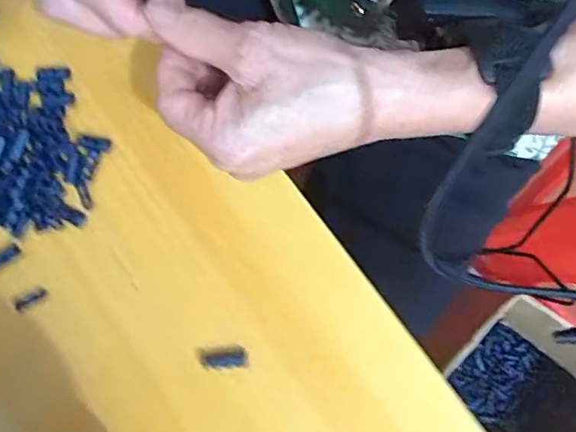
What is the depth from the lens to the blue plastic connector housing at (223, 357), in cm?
28.3
